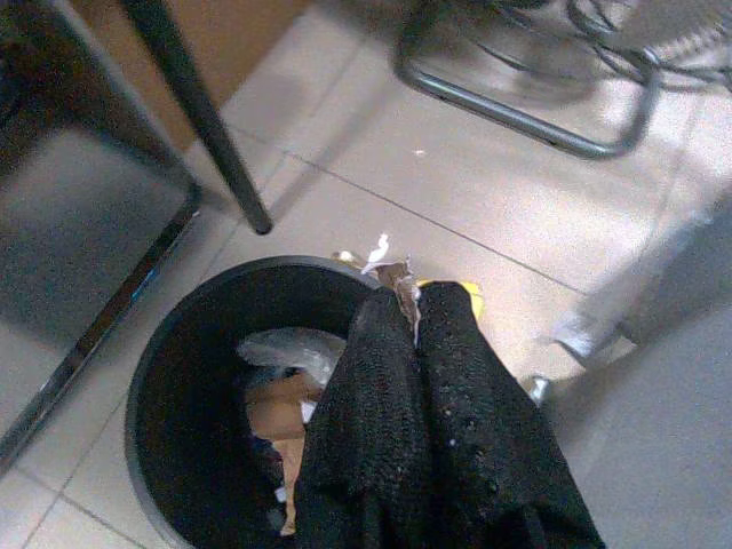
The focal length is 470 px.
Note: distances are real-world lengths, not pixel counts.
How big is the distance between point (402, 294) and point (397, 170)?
671 millimetres

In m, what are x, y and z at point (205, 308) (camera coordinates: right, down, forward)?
(-0.148, 0.031, 0.422)

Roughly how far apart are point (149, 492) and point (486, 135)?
67.6 cm

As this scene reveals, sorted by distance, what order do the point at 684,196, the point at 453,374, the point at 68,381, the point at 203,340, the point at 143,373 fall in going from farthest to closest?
1. the point at 684,196
2. the point at 68,381
3. the point at 203,340
4. the point at 143,373
5. the point at 453,374

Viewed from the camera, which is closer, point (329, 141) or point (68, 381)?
point (68, 381)

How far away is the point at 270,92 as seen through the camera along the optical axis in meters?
0.78

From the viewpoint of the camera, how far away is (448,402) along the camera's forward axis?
0.06 meters

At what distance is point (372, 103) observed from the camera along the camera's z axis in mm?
778

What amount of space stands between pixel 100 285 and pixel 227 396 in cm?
28.3

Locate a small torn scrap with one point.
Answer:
[389,269]

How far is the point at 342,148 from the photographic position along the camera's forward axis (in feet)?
2.46

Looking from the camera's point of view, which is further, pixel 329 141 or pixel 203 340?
pixel 329 141

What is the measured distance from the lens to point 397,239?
70.6 centimetres

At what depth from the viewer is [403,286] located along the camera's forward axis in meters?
0.10

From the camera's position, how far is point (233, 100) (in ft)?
2.53

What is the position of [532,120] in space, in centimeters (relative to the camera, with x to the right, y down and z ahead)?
(26.6, -25.0, 75.0)

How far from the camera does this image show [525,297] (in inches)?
27.05

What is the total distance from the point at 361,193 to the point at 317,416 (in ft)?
2.21
